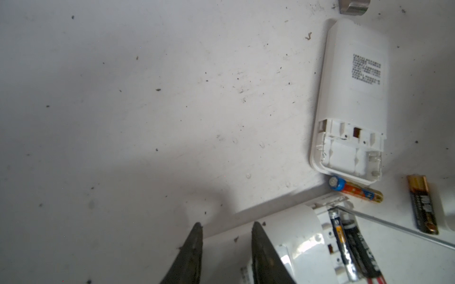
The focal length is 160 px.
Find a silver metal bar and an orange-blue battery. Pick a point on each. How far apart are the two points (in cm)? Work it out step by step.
Silver metal bar: pixel (367, 217), depth ≈ 12.6 cm
Orange-blue battery: pixel (338, 184), depth ≈ 11.7 cm
Difference across the image ≈ 3.9 cm
Depth difference = 12.6 - 11.7 = 0.9 cm
Total distance = √(difference across the image² + depth difference²) = √(3.9² + 0.9²) = 4.0 cm
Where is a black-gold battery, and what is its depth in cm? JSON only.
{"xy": [416, 188], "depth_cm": 13.3}
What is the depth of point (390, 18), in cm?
16.4
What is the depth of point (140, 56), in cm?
11.7
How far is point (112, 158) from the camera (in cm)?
10.4
